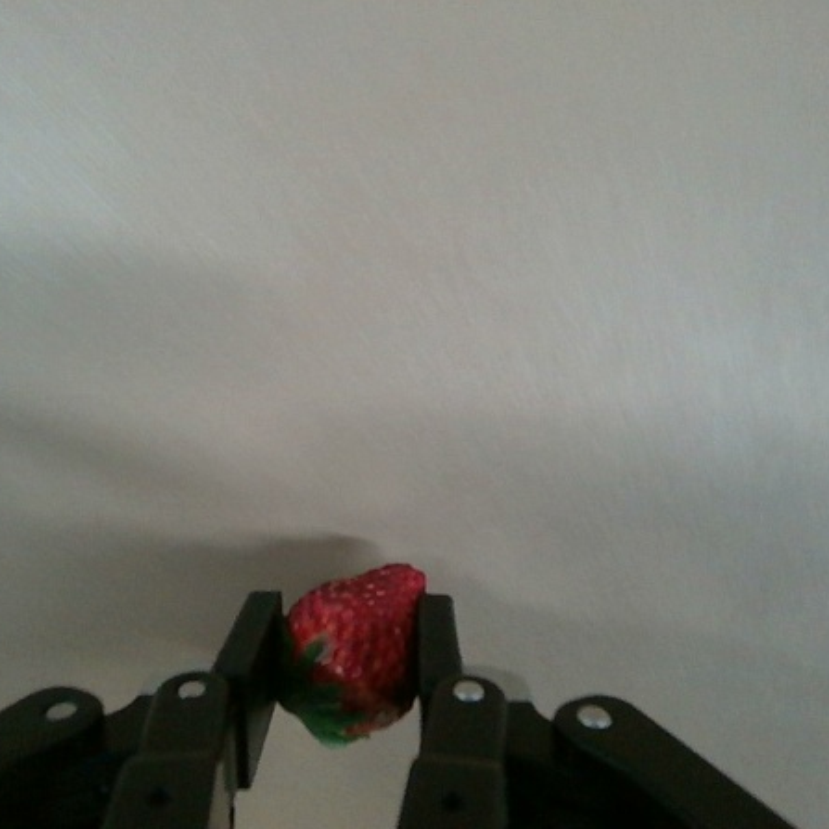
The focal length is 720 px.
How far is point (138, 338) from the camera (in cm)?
16.7
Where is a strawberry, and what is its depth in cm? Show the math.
Position in the image: (347, 672)
Opposite edges: (343, 744), (357, 577)
Apparent size = sqrt((357 - 343)**2 + (744 - 577)**2) = 168 px
Actual size ~ 3.1 cm
Depth = focal length * actual size / apparent size = 720 * 3.1 / 168 = 13.3 cm
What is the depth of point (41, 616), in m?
0.171
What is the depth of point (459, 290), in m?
0.172
